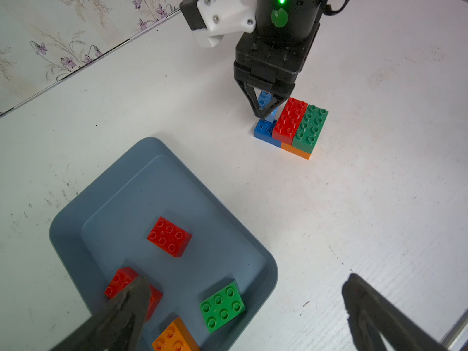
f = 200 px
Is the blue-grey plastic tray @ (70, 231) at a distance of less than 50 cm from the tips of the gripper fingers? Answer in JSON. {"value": true}
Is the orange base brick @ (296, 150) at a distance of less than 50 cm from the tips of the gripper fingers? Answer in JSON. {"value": true}
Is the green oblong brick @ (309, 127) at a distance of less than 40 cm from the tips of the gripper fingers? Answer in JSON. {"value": true}
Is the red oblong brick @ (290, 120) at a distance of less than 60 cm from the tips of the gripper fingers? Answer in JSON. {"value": true}
